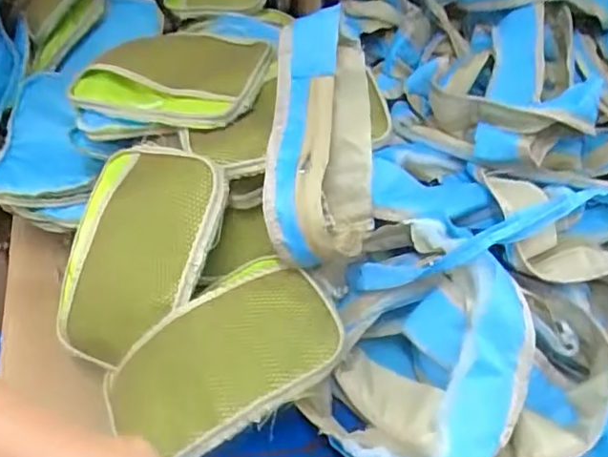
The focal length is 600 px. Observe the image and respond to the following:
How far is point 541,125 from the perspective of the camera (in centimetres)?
56.7

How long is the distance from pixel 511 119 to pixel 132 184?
35.6 centimetres

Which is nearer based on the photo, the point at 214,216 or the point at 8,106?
the point at 214,216

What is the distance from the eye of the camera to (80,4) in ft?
2.408

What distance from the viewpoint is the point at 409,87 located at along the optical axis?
63.1cm

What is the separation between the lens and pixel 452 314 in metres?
0.464

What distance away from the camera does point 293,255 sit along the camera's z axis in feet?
1.597

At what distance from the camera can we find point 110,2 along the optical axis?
734mm

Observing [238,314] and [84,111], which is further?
[84,111]

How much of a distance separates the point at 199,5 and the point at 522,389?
60.1 centimetres

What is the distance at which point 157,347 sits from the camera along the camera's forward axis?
48.8 centimetres

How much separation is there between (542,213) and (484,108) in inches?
5.51

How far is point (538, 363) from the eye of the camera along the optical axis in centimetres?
45.8

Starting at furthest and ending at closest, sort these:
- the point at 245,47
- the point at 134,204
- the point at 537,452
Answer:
1. the point at 245,47
2. the point at 134,204
3. the point at 537,452

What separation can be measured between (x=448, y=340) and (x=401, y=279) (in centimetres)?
6.0

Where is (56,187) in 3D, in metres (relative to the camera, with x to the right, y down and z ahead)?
(-0.250, -0.041, 0.607)

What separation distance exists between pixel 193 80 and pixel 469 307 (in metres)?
0.344

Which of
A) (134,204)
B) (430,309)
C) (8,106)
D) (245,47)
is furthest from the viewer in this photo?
(8,106)

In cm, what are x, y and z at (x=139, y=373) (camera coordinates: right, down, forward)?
(-13.4, 11.8, 48.9)

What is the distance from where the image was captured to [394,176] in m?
0.526

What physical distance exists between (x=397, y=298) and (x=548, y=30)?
1.383 ft

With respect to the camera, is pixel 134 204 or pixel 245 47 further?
pixel 245 47

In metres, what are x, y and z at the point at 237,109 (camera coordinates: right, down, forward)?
(-0.062, -0.110, 0.554)
